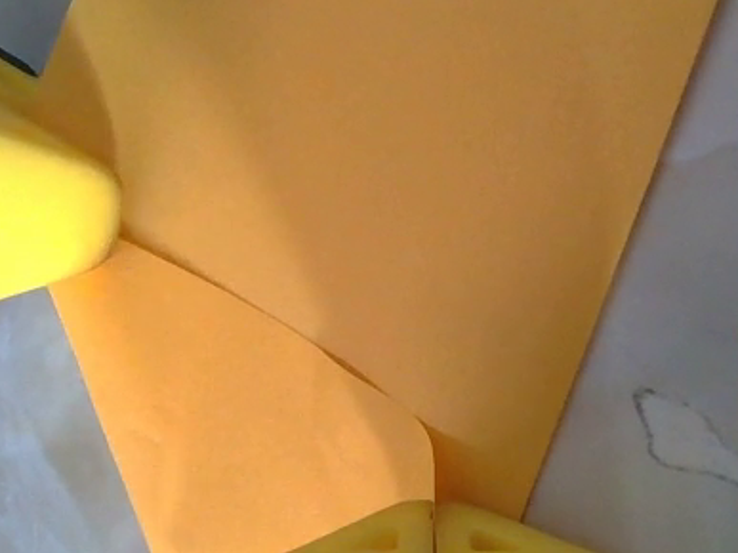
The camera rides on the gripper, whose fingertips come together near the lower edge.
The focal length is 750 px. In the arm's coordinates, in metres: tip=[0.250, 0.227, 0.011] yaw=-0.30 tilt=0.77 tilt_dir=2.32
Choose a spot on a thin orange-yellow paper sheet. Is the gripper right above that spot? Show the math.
Thin orange-yellow paper sheet: pixel (378, 46)
Where the gripper would land: (446, 535)
Error right in the picture ~ -0.009 m
Error up in the picture ~ 0.061 m
Picture right, in the arm's axes = (cos(yaw), sin(yaw)) = (cos(-0.30), sin(-0.30)) = (0.955, -0.296)
Picture up, in the arm's axes = (-sin(yaw), cos(yaw)) = (0.296, 0.955)
Move = error right * picture right + error up * picture up = -0.009 * (0.955, -0.296) + 0.061 * (0.296, 0.955) = (0.009, 0.061) m
Goal = tip + move = (0.250, 0.227) + (0.009, 0.061) = (0.259, 0.288) m
Length of the move = sqrt(0.009**2 + 0.061**2) = 0.062 m
Lined up (within 0.02 m)? 0.062 >= 0.02, so no
